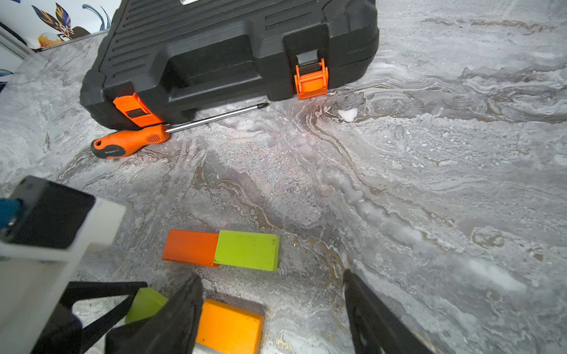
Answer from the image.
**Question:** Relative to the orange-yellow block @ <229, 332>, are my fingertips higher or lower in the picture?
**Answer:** Higher.

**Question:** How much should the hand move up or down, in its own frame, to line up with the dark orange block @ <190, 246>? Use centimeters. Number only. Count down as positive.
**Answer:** 7

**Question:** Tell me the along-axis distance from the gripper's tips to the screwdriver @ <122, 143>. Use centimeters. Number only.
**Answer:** 20

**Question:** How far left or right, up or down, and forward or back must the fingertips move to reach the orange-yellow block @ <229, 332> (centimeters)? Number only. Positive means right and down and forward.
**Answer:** [-4, 10, 3]

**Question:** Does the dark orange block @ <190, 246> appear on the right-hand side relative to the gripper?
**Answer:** No.

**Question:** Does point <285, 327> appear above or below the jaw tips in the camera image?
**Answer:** Below.

